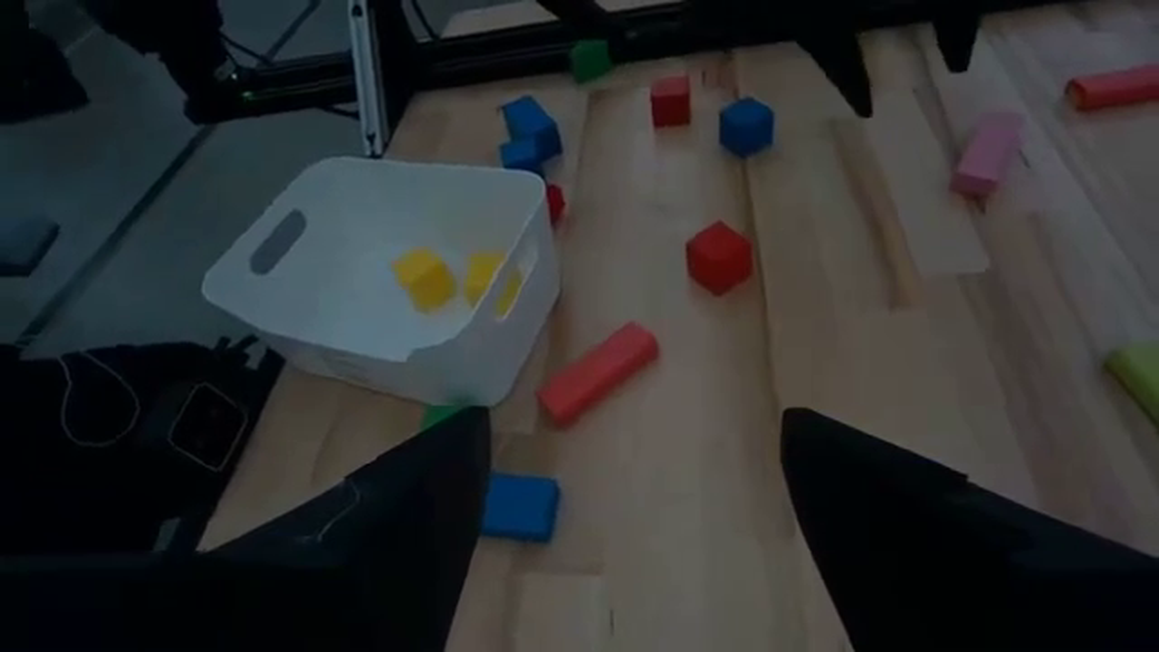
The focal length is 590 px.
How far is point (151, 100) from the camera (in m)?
2.27
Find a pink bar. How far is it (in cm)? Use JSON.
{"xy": [996, 142], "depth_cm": 40.3}
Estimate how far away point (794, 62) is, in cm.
52.9
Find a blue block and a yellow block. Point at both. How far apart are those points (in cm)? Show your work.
Blue block: pixel (520, 508), depth ~ 30.2 cm
Yellow block: pixel (424, 278), depth ~ 40.4 cm
Difference across the image ~ 14.8 cm
Depth difference = 40.4 - 30.2 = 10.2 cm
Total distance = sqrt(difference across the image**2 + depth difference**2) = sqrt(14.8**2 + 10.2**2) = 18.0 cm
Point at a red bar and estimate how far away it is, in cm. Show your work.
Location: (618, 359)
Edge pixels: (548, 410), (649, 333)
Apparent size = sqrt((649 - 548)**2 + (410 - 333)**2) = 127 px
Actual size ~ 7.6 cm
Depth = focal length * actual size / apparent size = 590 * 7.6 / 127 = 35.3 cm
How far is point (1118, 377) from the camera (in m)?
0.30
